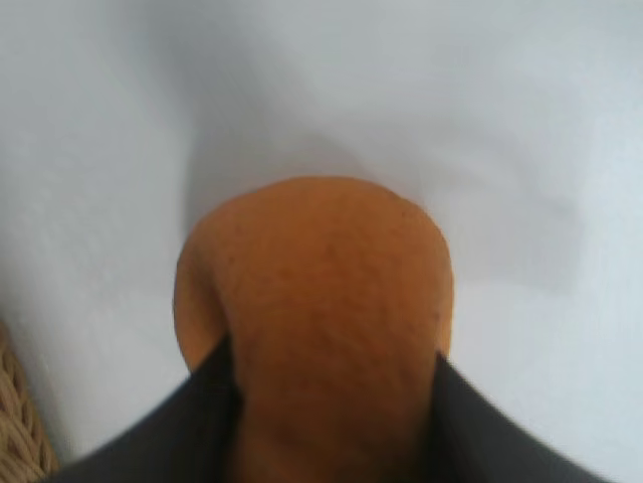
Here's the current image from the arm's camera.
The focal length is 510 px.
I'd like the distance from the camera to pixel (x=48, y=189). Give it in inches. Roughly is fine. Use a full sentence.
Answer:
The range from the camera to pixel (x=48, y=189) is 6 inches.
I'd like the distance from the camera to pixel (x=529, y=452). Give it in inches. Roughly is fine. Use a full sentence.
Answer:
The range from the camera to pixel (x=529, y=452) is 3 inches.
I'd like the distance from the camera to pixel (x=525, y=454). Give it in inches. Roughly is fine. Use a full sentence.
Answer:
The range from the camera to pixel (x=525, y=454) is 3 inches.
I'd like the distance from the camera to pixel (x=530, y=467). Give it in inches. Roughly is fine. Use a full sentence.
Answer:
The range from the camera to pixel (x=530, y=467) is 3 inches.
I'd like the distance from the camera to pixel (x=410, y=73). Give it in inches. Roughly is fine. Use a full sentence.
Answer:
The range from the camera to pixel (x=410, y=73) is 5 inches.
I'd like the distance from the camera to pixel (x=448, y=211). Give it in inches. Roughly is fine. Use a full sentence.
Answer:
The range from the camera to pixel (x=448, y=211) is 5 inches.
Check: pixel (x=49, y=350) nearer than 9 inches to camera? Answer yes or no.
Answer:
Yes.
